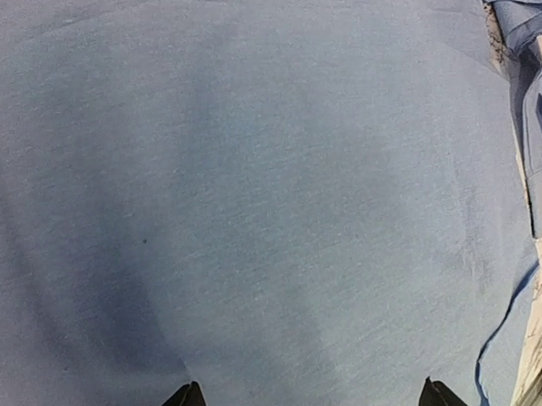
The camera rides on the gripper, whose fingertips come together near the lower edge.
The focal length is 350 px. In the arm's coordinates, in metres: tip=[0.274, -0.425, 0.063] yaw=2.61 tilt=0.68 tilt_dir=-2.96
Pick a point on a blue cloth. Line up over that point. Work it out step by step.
Blue cloth: at (248, 192)
Where the gripper would land: (255, 356)
Offset right in the picture ≈ 0.000 m
Offset up in the picture ≈ 0.066 m
Picture right, in the arm's axes = (cos(yaw), sin(yaw)) = (cos(2.61), sin(2.61)) = (-0.862, 0.507)
Picture up, in the arm's axes = (-sin(yaw), cos(yaw)) = (-0.507, -0.862)
Move = offset right × picture right + offset up × picture up = 0.000 × (-0.862, 0.507) + 0.066 × (-0.507, -0.862) = (-0.033, -0.057) m
New position = tip + move = (0.274, -0.425) + (-0.033, -0.057) = (0.241, -0.482) m
Distance to move = √((-0.033)² + (-0.057)²) = 0.066 m
Lined up already (within 0.02 m)? 0.066 ≥ 0.02, so no
